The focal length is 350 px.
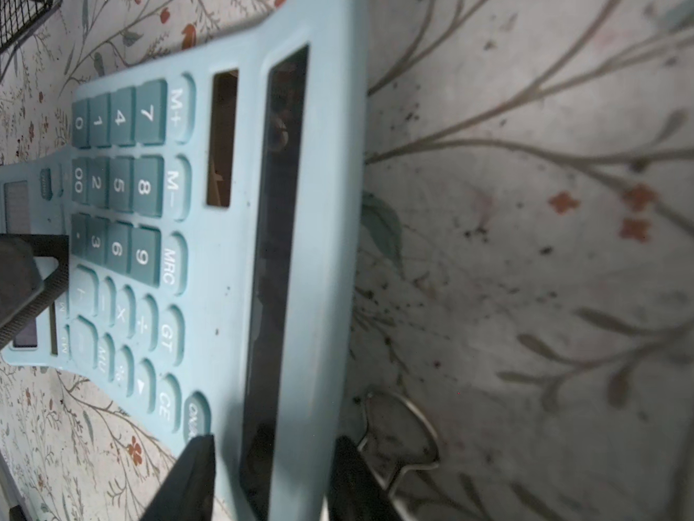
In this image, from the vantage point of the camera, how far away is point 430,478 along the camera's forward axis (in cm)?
9.4

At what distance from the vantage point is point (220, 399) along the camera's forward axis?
86 mm

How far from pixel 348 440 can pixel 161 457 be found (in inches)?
4.98

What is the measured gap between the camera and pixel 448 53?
0.285 ft

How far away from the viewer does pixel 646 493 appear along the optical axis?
75mm

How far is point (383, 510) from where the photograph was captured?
0.073 m

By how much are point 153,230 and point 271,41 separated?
0.063m

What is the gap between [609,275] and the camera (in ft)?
0.248

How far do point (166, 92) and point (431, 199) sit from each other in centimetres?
8.0

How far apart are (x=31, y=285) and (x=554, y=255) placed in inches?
5.07

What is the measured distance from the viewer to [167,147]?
0.322ft

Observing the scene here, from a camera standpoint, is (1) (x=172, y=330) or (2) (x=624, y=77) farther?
(1) (x=172, y=330)

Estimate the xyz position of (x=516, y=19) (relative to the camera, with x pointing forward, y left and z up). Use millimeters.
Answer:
(80, -33, 46)

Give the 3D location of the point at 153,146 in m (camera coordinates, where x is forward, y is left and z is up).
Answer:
(0.101, 0.062, 0.034)

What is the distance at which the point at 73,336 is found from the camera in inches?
5.34

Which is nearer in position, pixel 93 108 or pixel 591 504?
pixel 591 504

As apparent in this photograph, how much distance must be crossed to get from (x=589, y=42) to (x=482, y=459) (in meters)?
0.081

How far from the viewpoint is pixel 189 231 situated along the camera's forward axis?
0.094m

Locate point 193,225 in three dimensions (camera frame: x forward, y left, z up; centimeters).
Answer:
(9.3, 4.4, 0.9)

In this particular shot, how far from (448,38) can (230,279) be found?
0.239 ft
